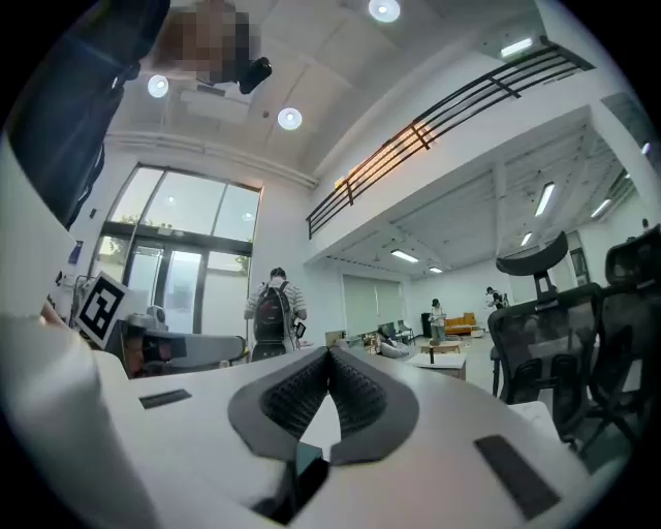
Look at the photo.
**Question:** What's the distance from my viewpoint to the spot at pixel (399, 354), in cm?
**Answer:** 408.6cm

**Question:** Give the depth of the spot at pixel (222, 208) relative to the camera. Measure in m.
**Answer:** 3.126m

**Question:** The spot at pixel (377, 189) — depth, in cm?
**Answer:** 211.9cm

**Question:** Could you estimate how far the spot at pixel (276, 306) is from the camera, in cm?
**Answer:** 127.0cm

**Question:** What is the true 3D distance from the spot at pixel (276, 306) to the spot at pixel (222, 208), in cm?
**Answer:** 331.8cm

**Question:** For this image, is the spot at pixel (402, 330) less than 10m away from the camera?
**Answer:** Yes

